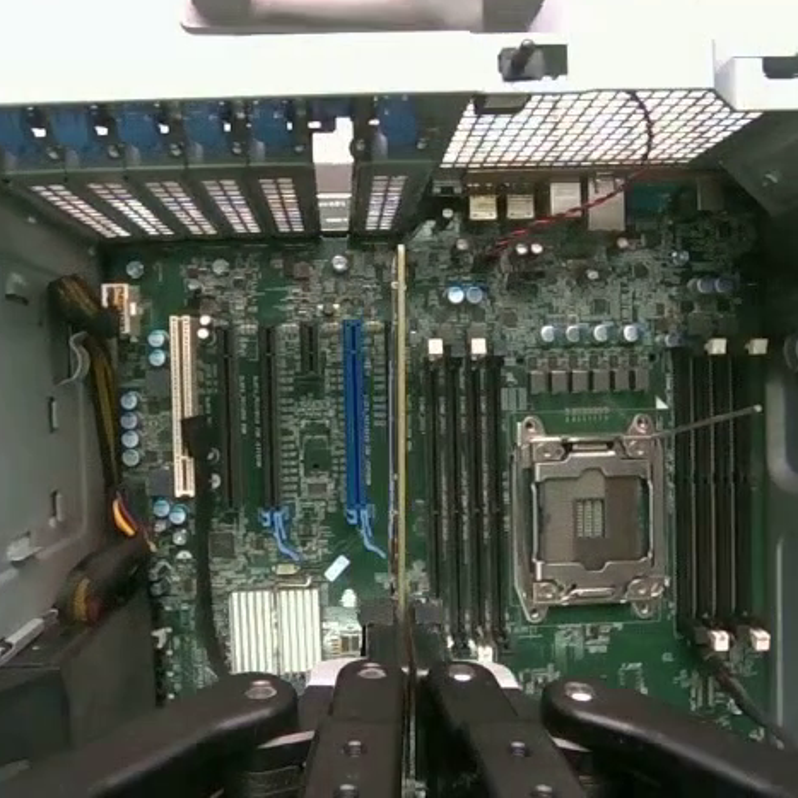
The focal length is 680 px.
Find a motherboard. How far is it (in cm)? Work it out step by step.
Position in the image: (583, 525)
Opposite edges: (121, 460), (760, 456)
Size in pixels = √((760 − 121)² + (460 − 456)²) = 639 px
True size ≈ 32.1 cm
Depth = focal length × true size / size in pixels = 680 × 32.1 / 639 = 34.2 cm
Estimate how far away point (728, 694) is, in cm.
31.3
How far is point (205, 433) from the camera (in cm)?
32.1
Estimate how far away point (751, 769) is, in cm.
8.3
